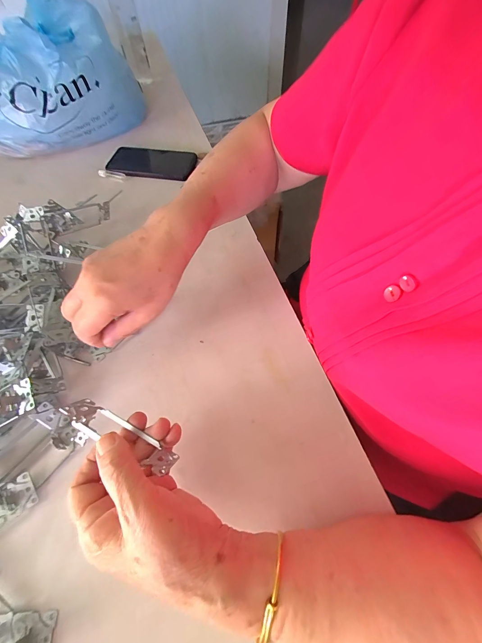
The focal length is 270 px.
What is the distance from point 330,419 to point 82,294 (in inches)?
10.97

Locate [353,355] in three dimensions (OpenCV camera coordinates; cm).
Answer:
(9.0, 2.7, 21.8)

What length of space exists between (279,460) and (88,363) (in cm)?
25.6

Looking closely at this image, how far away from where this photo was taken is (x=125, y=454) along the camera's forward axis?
7.93 inches

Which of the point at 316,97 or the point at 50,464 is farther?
the point at 50,464

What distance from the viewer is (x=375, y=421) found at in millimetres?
265

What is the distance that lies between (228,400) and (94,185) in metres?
0.482

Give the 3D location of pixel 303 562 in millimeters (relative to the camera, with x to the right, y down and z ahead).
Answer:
(45, 172, 196)

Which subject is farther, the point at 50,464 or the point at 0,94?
the point at 0,94

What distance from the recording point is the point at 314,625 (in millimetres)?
173

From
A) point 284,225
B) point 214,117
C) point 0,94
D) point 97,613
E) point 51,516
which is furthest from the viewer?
point 214,117

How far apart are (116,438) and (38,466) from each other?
148mm

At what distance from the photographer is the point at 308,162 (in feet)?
1.041

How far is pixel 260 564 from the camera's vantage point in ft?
0.627

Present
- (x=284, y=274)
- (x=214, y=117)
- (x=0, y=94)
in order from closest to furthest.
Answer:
(x=0, y=94) → (x=284, y=274) → (x=214, y=117)

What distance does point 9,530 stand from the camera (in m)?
0.261

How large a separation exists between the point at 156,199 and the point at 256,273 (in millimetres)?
264

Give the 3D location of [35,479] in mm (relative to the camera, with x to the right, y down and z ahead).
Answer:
(-211, 162, 282)

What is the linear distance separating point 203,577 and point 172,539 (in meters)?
0.031

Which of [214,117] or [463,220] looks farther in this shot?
[214,117]

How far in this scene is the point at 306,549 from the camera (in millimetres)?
206

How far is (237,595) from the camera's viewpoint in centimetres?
17.4

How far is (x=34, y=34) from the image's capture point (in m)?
0.445
